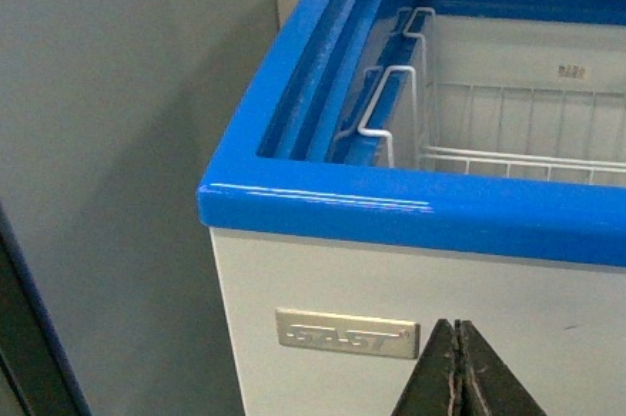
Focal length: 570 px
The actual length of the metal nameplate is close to 74 millimeters.
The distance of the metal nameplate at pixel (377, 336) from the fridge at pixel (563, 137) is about 567 millimeters.
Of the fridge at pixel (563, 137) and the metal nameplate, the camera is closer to the metal nameplate.
